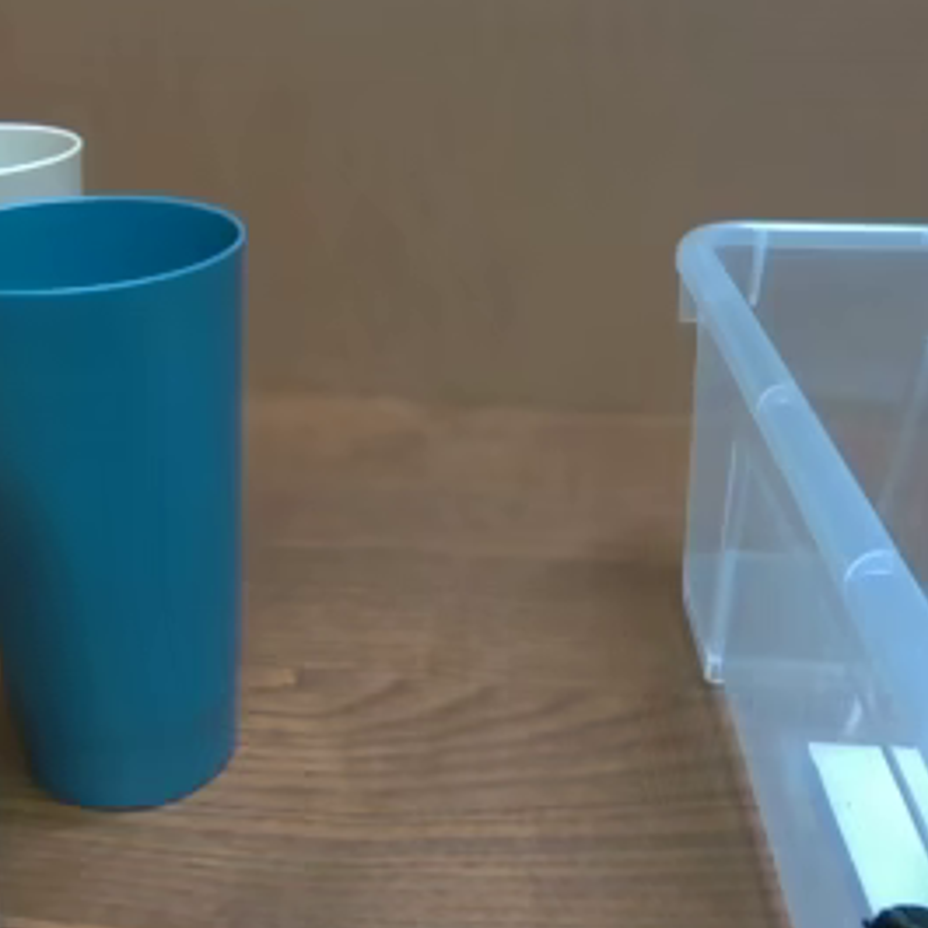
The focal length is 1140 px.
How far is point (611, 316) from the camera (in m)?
0.58
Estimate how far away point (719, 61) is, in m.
0.51
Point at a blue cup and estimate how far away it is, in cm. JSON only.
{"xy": [75, 292], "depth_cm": 25.5}
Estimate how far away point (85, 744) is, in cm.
33.5
